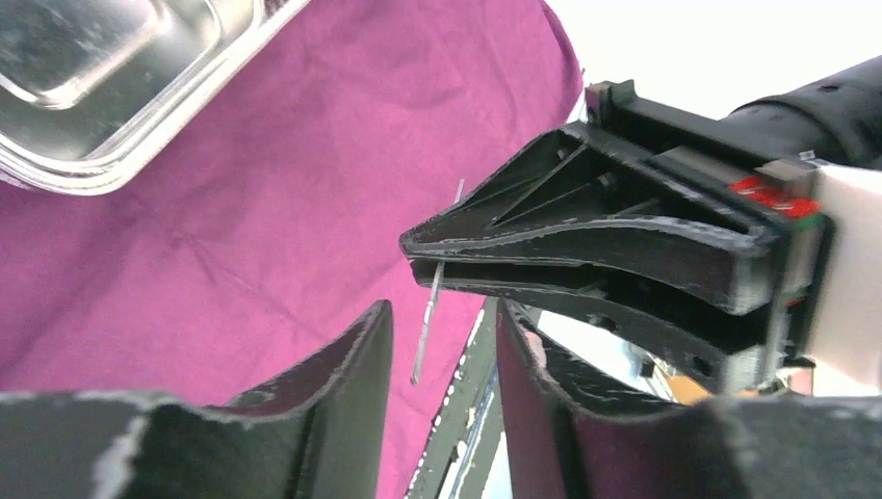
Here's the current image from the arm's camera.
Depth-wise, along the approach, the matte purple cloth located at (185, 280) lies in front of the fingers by 81 mm.
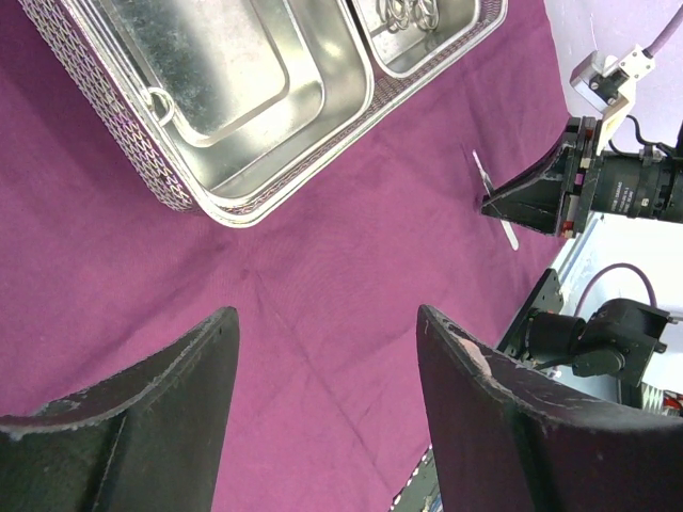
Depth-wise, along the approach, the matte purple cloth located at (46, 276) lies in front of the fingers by 64 mm.
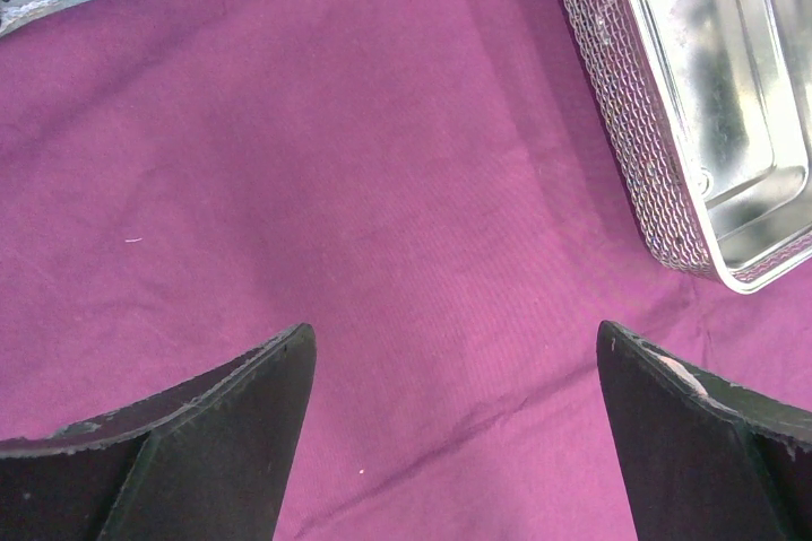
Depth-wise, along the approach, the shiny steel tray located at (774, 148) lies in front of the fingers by 215 mm.
